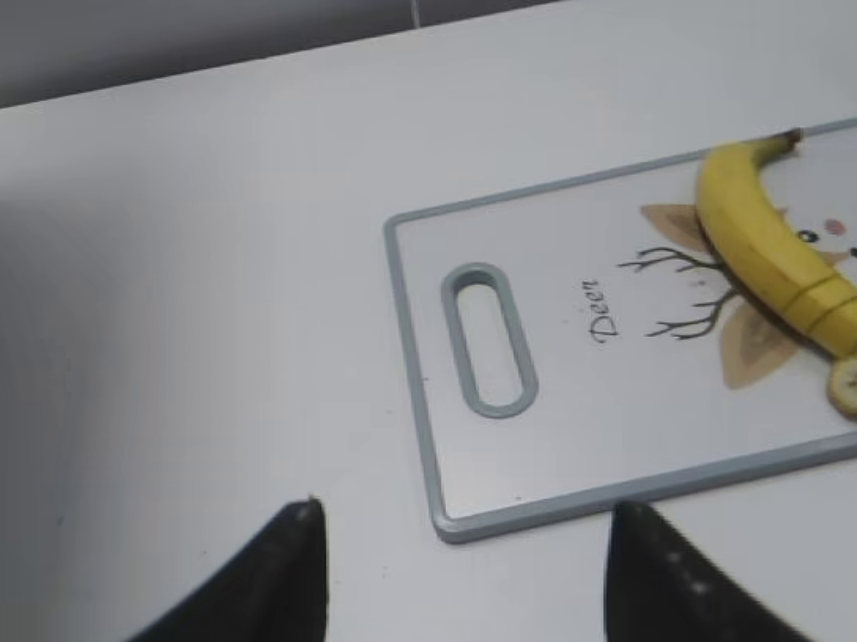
- L/R of the cutting board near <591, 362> w.r.t. gripper: right
- the banana near <783, 271> lateral displacement from the gripper axis (cm): 16.3 to the right
- fingertips to the cutting board along approach axis (cm): 27.2
